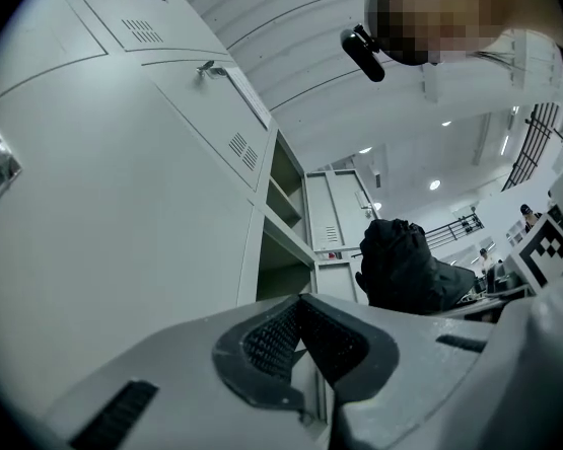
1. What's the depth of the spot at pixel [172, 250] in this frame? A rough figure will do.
Approximately 12 centimetres.
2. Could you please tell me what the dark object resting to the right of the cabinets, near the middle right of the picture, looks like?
A bulky black bag or bundled cloth
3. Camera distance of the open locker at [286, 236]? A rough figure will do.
Approximately 33 centimetres.
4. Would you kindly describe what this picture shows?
A gripper is in front of a row of pale lockers, some of them open, in a large bright room with a dark bundle and a few people off to the right.
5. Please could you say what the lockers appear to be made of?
They appear to be made of painted metal.
